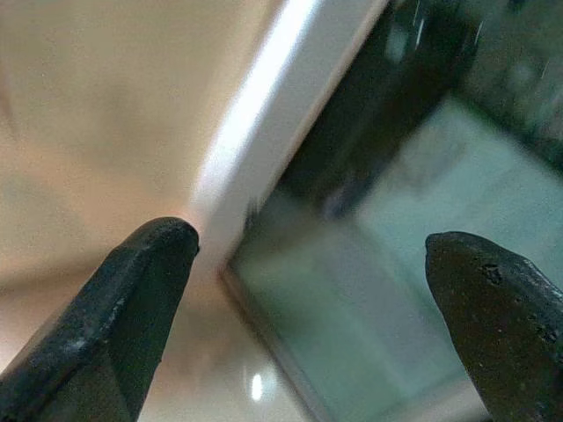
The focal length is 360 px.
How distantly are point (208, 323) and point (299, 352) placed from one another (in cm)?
24.8

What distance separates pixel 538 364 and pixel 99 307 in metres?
0.08

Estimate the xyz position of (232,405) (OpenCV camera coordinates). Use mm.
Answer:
(-108, 451, 800)

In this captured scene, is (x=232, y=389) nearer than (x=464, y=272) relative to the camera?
No

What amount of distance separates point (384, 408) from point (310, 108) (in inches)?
30.77

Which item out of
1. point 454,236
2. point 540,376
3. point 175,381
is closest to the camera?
point 540,376

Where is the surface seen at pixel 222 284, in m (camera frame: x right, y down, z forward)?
(-0.156, 0.209, 0.948)

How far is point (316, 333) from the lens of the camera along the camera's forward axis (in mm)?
972

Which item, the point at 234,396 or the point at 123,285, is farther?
the point at 234,396

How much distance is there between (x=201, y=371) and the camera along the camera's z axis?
0.81 meters

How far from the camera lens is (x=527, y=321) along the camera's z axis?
0.06 meters

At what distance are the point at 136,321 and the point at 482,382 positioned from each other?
0.245 feet

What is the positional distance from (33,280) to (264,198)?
0.56 meters

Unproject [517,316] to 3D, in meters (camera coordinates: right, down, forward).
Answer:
(0.044, 0.020, 0.066)

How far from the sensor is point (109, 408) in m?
0.06

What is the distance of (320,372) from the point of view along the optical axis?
91.3 centimetres

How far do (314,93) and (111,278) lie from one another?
76.3 cm

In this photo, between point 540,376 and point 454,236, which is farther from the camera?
point 454,236

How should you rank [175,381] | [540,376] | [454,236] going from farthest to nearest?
[175,381]
[454,236]
[540,376]

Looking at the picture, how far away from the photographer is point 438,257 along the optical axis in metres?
0.09

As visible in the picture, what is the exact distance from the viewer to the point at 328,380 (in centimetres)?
90.8

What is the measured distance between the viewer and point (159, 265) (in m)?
0.08

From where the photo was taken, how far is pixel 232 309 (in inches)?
36.17
